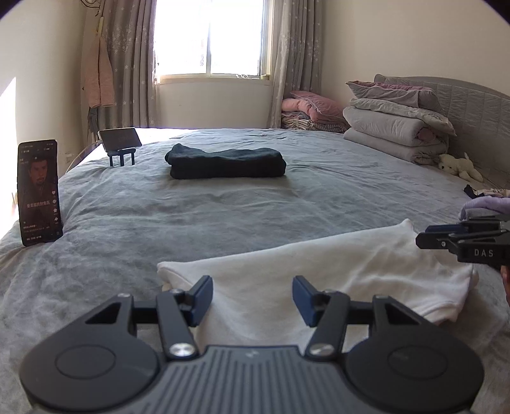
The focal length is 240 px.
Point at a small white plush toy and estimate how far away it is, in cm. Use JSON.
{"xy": [448, 163], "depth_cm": 94.3}
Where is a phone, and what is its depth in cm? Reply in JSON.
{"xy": [123, 138], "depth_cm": 62.9}
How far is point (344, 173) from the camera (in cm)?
64.2
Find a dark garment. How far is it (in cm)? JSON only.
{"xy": [190, 163], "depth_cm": 50.0}
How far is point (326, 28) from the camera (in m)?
2.06
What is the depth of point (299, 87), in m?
2.40
